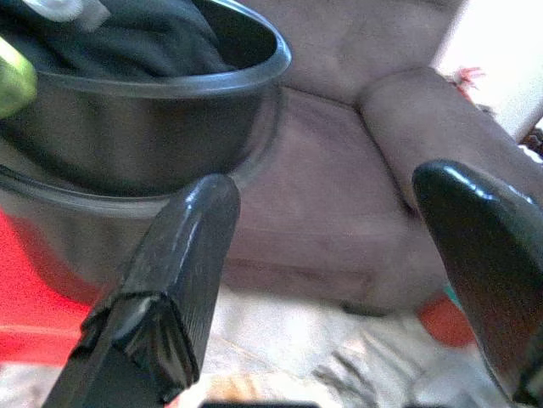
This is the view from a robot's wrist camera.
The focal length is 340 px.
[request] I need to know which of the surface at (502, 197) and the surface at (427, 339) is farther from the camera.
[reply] the surface at (427, 339)
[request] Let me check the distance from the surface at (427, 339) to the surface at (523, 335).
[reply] Estimated: 102.1 cm.
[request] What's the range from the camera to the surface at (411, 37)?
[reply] The depth is 93.8 cm.
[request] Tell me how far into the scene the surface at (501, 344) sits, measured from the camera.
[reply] Around 6.9 cm.
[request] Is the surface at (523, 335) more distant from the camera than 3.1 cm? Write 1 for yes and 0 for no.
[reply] 1
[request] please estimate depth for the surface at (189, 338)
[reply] 6.6 cm from the camera.
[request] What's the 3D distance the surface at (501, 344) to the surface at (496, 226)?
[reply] About 2.4 cm, straight-line.
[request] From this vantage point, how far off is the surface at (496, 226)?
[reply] About 6.9 cm.
